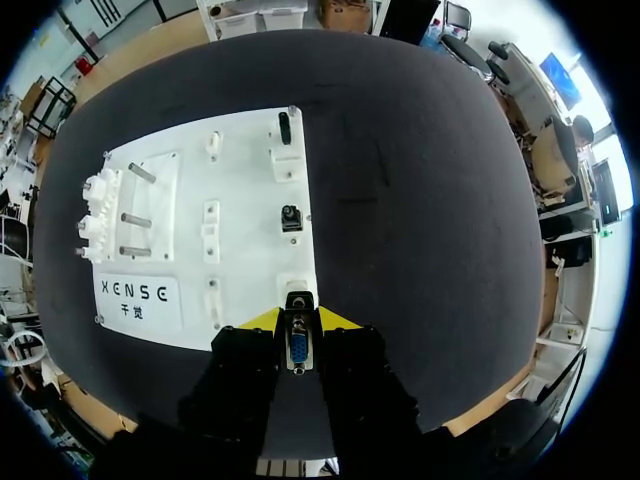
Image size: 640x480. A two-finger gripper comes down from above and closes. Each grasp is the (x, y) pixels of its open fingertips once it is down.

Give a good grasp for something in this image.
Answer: [[202, 145], [230, 147]]

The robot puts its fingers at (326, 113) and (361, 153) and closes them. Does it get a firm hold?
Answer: No

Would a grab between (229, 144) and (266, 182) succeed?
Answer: No

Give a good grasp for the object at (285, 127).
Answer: [[261, 133], [307, 147]]

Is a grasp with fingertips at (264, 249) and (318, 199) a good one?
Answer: Yes

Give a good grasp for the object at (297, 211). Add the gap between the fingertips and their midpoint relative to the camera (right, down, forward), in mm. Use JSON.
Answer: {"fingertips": [[271, 221], [314, 221]], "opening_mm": 38, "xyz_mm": [-14, -10, 184]}

